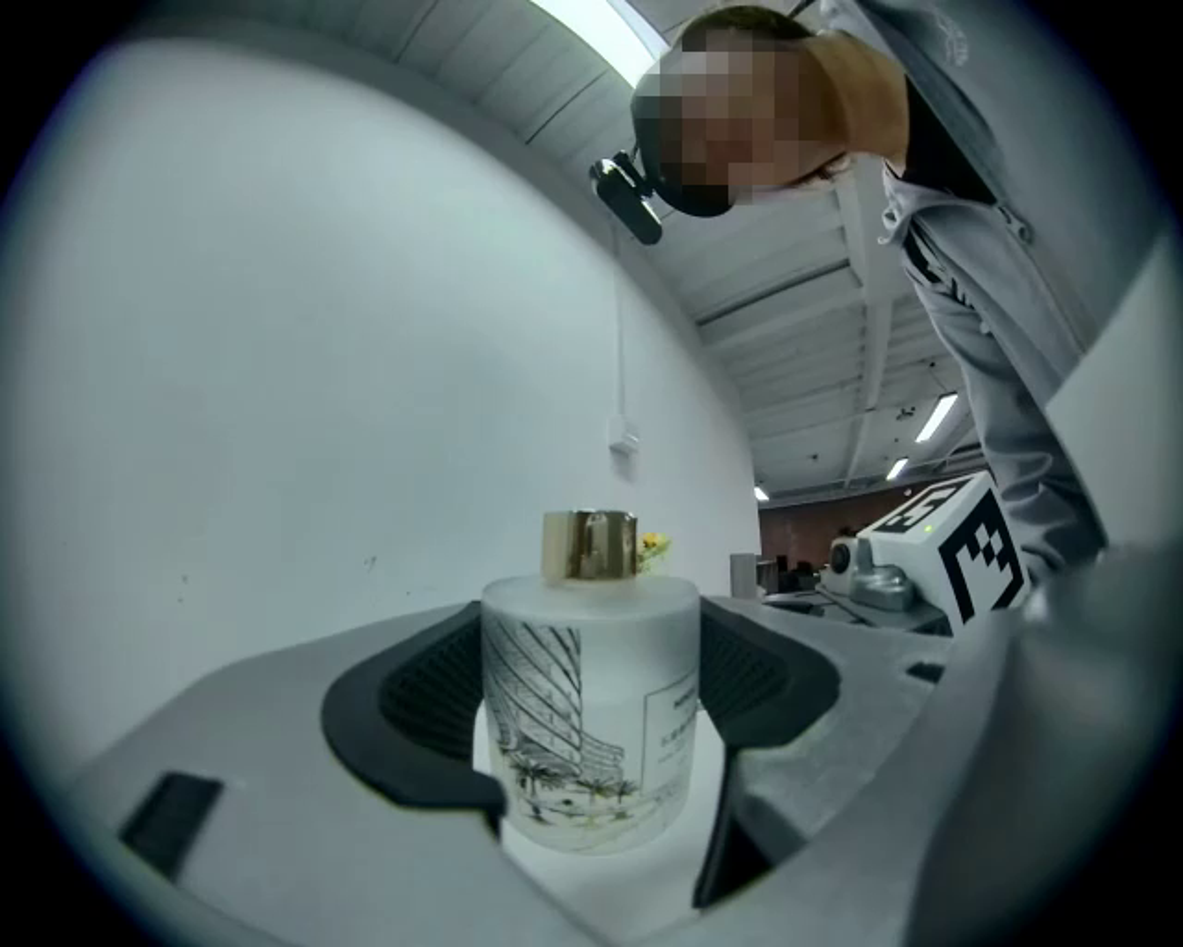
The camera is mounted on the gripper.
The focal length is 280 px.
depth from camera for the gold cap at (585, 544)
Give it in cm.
About 7.7 cm
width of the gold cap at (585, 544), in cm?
About 2.7 cm
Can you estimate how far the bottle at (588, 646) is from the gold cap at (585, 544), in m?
About 0.027 m
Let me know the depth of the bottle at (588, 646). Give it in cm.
About 5.8 cm
